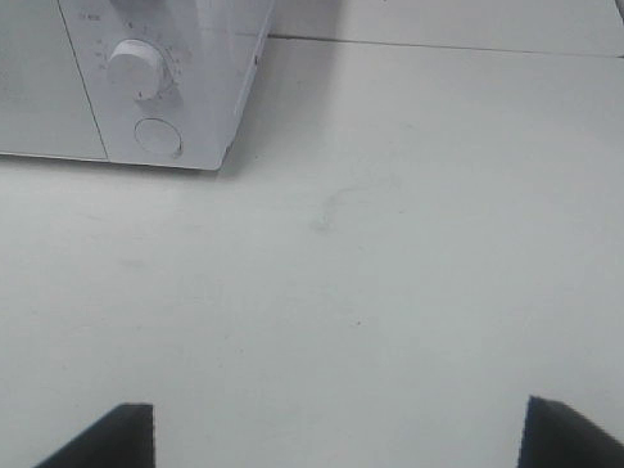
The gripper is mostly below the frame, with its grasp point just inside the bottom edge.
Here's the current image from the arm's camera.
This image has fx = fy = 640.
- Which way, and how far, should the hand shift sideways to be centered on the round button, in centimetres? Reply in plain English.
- Maybe 13.1 centimetres left.
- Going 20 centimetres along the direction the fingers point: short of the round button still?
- Yes.
